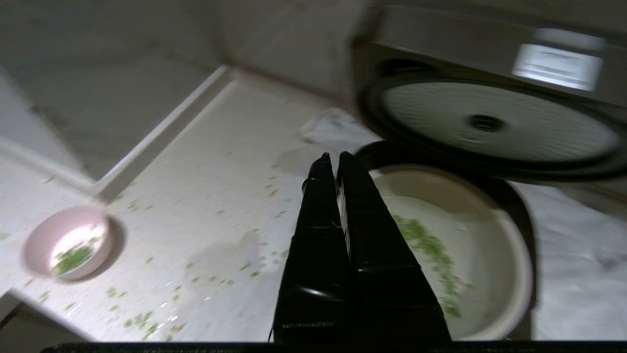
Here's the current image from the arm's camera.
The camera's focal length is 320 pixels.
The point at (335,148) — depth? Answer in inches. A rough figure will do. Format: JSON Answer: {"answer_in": 26}
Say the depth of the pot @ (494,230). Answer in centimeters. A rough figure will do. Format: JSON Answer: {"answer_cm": 41}
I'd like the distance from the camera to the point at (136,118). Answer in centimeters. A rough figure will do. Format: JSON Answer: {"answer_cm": 57}
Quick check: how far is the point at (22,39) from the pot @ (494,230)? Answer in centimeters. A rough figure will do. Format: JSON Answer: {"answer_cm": 63}
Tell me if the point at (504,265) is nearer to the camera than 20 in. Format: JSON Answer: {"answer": true}
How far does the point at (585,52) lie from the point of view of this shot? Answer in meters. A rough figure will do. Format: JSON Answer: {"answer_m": 0.19}
